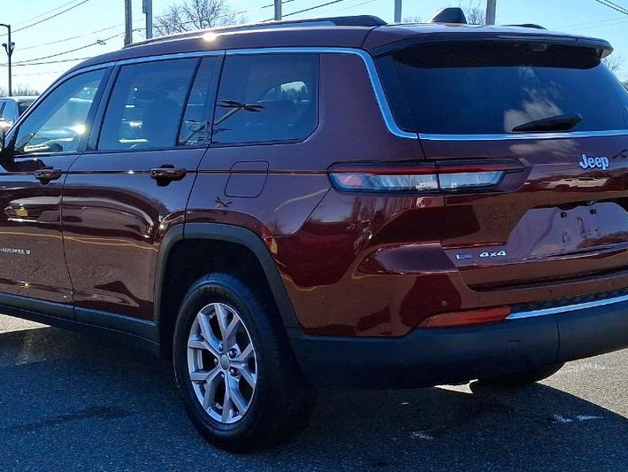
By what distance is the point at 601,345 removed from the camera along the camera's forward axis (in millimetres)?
3862

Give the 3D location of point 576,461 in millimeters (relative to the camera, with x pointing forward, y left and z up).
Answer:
(4078, -1145, -985)

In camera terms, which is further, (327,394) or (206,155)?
(327,394)

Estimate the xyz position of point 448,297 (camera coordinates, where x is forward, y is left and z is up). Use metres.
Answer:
(3.57, -0.52, -0.24)

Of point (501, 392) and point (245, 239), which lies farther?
point (501, 392)

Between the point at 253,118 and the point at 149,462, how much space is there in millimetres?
1609

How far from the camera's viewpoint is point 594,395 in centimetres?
507

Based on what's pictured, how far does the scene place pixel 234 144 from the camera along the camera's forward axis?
421 cm

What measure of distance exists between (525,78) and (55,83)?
9.85ft

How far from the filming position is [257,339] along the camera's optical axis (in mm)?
3984

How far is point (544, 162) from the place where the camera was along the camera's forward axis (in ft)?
12.3

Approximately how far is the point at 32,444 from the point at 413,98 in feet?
7.81

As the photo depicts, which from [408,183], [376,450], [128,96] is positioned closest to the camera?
[408,183]

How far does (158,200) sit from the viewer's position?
446 cm

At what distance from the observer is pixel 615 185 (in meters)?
3.97

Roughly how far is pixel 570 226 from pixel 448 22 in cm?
135

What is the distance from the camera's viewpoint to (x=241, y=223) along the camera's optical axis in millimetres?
3995

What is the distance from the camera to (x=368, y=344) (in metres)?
3.66

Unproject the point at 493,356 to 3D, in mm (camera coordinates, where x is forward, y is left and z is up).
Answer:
(3631, -698, -469)

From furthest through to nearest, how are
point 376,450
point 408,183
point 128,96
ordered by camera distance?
point 128,96 → point 376,450 → point 408,183

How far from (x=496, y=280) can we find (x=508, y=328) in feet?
0.63

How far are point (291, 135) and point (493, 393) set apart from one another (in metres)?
2.03

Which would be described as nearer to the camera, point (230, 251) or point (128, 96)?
point (230, 251)
